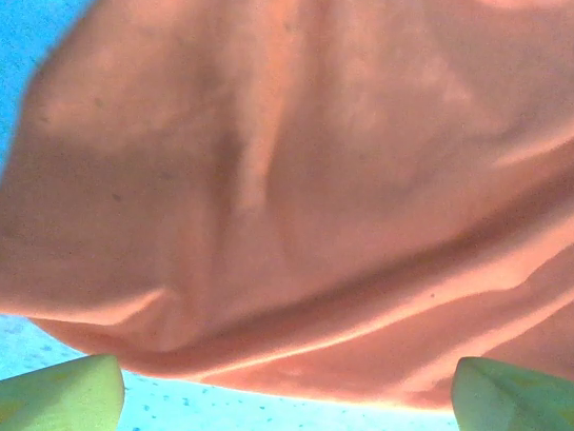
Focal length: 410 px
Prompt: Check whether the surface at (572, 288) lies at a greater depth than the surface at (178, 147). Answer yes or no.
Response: Yes

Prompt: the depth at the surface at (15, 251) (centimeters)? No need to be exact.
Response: 20

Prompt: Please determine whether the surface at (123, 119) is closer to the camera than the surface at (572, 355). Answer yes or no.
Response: Yes

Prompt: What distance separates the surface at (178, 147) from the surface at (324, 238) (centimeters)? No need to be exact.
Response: 9

